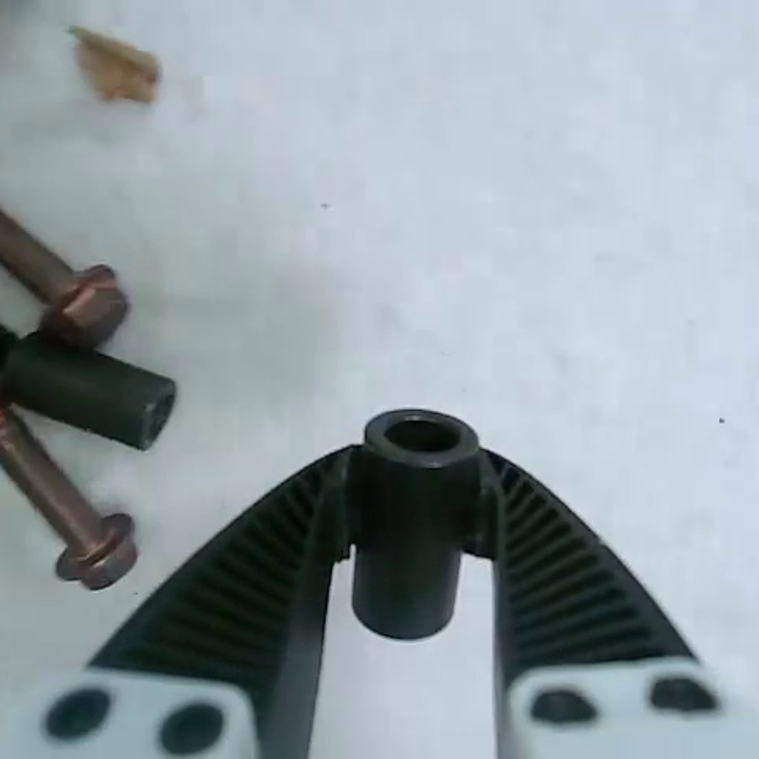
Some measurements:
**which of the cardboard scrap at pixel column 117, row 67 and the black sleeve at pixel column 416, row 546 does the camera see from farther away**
the cardboard scrap

